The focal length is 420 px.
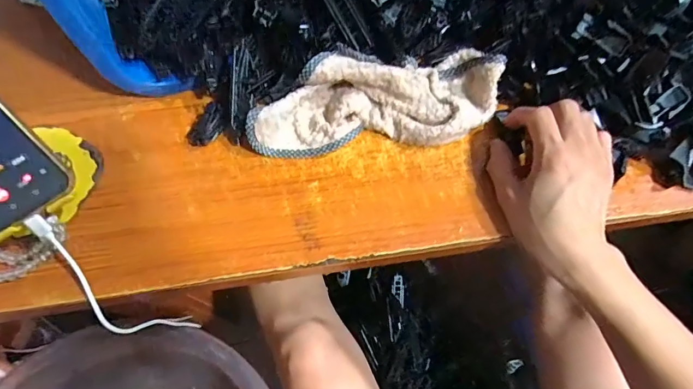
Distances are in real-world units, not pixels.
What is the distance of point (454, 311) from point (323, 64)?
49.0 centimetres

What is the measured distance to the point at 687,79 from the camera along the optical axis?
342 millimetres

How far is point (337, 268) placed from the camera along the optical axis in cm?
31.3

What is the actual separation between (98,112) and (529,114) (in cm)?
35.7

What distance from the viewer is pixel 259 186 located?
0.335 metres

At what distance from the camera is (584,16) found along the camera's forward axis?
1.091 ft

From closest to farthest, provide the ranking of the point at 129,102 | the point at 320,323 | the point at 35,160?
the point at 35,160, the point at 129,102, the point at 320,323

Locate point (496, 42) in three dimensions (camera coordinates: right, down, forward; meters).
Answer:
(0.126, -0.127, 0.349)

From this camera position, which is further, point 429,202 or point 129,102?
point 129,102

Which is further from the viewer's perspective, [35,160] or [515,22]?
[515,22]

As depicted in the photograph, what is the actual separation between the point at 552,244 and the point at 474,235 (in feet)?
0.177

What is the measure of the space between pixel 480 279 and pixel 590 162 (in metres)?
0.434

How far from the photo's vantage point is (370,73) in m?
0.330

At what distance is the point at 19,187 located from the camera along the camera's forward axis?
278 mm

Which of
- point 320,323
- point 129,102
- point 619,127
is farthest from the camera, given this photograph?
point 320,323

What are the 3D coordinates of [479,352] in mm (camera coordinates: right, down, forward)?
(205, 243, 642)

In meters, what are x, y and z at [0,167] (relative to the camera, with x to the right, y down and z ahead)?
(-0.223, -0.017, 0.270)

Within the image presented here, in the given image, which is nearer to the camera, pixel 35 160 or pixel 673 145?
pixel 35 160

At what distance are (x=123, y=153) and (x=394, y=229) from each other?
0.765 feet

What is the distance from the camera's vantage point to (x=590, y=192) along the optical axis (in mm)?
288

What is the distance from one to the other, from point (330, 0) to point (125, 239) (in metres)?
0.250

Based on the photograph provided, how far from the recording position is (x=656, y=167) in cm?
33.4

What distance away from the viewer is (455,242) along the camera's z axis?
31.6 centimetres
